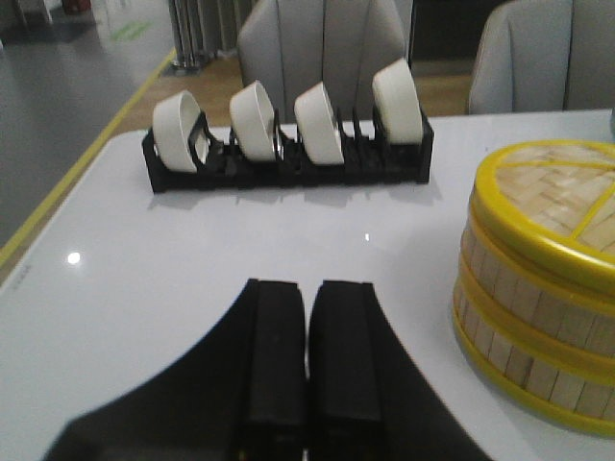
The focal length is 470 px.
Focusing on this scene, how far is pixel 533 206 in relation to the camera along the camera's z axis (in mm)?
355

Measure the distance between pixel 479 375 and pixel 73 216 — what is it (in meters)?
0.54

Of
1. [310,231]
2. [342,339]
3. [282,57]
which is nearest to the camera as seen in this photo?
[342,339]

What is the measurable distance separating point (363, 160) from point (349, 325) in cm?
60.7

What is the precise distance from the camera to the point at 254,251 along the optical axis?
56.8 centimetres

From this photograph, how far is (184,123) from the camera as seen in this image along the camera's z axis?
660 mm

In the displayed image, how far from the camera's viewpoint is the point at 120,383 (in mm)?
414

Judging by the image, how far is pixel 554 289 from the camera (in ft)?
1.07

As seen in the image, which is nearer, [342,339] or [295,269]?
[342,339]

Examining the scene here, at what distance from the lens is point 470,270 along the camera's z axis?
407 millimetres

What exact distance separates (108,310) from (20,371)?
0.09 metres

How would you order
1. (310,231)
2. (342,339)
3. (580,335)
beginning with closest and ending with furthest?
(342,339)
(580,335)
(310,231)

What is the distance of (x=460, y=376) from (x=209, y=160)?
18.16 inches

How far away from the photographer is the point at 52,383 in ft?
1.37

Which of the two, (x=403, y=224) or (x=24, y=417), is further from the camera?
(x=403, y=224)

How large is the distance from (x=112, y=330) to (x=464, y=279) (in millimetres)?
339

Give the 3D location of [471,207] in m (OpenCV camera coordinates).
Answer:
(0.139, -0.001, 0.404)

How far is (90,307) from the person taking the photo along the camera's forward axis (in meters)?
0.49

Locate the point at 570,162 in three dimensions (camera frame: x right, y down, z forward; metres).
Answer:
(0.215, -0.038, 0.389)

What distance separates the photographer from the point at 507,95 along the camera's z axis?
3.178ft

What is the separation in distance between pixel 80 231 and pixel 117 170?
0.536ft

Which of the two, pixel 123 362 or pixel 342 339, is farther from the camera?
pixel 123 362

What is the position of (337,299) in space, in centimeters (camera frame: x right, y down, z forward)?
(0.7, 2.0, 10.6)
